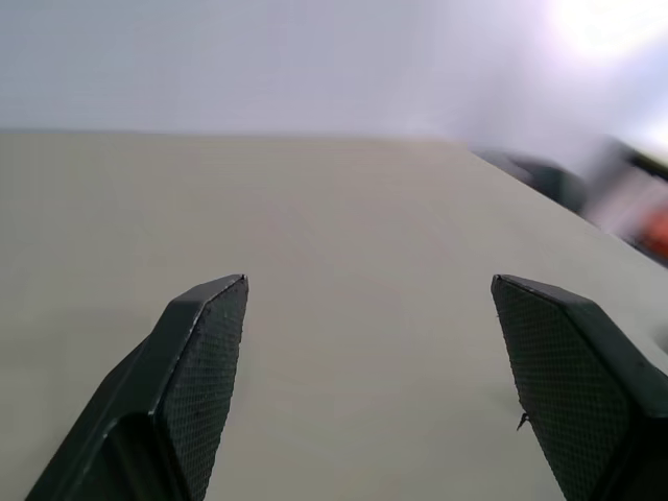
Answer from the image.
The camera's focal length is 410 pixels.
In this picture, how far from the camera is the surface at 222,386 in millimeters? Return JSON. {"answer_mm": 83}
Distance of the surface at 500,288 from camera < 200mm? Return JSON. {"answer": true}
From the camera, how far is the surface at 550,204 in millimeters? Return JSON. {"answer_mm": 834}
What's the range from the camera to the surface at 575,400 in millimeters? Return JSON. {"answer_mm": 70}
